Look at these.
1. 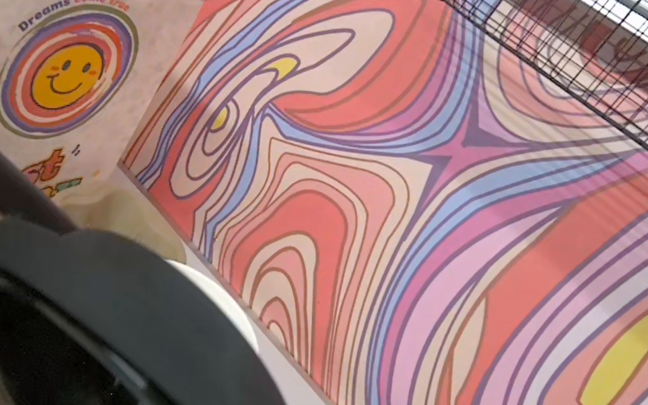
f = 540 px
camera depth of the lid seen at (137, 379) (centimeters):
8
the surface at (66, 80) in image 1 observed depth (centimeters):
39
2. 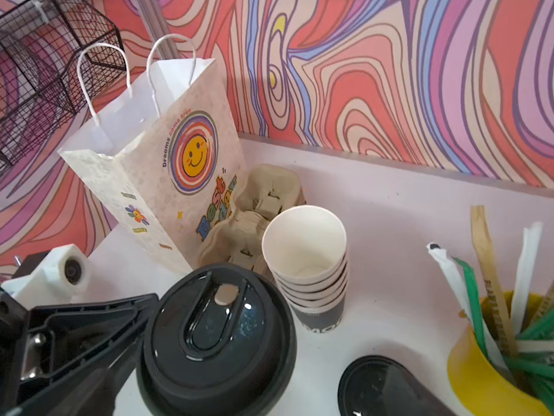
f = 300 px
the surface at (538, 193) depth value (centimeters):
52
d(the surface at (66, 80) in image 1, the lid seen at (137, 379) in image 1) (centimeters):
36
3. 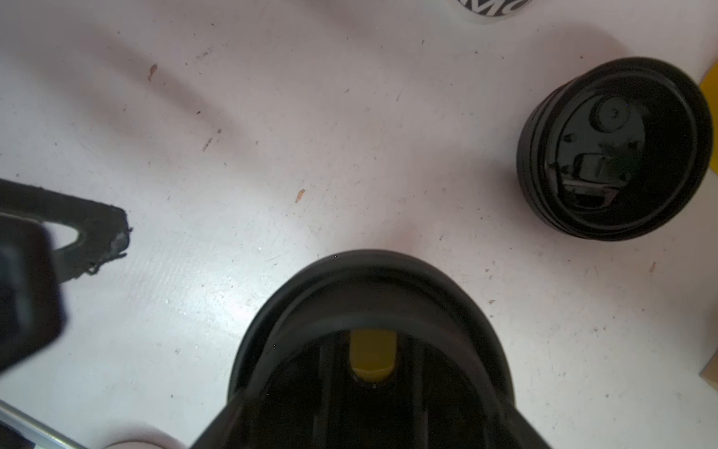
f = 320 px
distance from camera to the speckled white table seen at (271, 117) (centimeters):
21
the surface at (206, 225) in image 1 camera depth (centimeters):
70
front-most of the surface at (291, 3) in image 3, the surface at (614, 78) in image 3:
surface at (614, 78) in image 3
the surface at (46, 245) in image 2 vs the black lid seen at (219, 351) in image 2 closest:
black lid seen at (219, 351) in image 2
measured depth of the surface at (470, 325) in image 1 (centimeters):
58
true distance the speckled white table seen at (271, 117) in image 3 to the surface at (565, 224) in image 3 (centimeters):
19
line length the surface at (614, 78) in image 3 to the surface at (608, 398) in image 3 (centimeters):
20
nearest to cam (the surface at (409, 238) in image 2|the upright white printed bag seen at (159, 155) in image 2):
upright white printed bag seen at (159, 155) in image 2
